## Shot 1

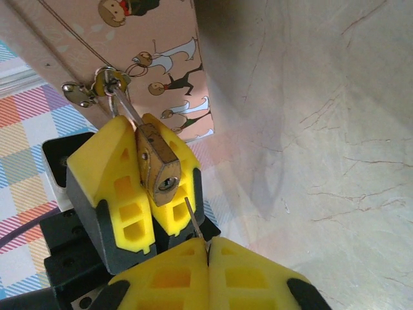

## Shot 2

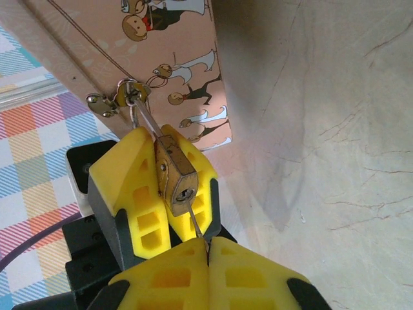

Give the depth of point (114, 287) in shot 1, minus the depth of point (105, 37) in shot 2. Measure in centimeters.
-5.6 cm
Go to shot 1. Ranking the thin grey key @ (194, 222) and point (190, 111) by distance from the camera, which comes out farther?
point (190, 111)
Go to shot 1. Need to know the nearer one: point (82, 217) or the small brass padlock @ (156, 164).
the small brass padlock @ (156, 164)
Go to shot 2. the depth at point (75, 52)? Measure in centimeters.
approximately 11.9 cm
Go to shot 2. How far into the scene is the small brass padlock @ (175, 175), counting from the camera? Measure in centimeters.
approximately 10.4 cm
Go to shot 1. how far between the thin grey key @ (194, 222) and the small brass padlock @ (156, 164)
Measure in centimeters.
approximately 4.0 cm
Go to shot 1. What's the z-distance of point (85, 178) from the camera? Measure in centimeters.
approximately 11.2 cm
